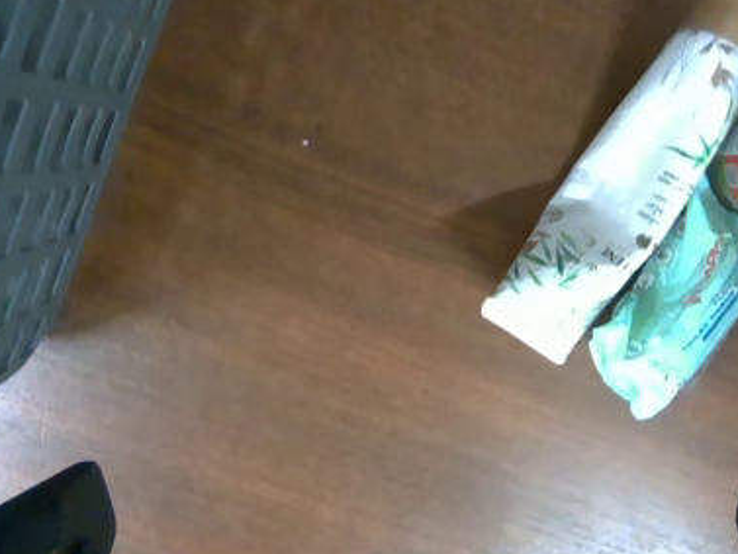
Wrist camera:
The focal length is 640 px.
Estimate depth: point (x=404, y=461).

Approx. 38.3 centimeters

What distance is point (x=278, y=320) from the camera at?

Approx. 37.4 centimeters

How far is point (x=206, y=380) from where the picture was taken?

Approx. 38.3 centimeters

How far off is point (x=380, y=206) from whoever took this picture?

Approx. 36.0 centimeters

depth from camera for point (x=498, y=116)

Approx. 34.8 centimeters

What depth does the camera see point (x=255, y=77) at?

Approx. 35.3 centimeters

